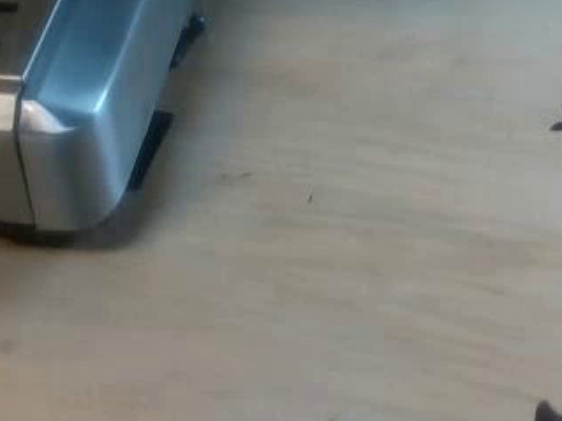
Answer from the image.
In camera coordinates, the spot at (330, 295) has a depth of 337 millimeters.
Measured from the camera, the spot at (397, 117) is 380 millimeters away.
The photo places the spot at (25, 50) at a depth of 326 millimeters.
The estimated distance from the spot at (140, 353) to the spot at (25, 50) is 99 millimeters.
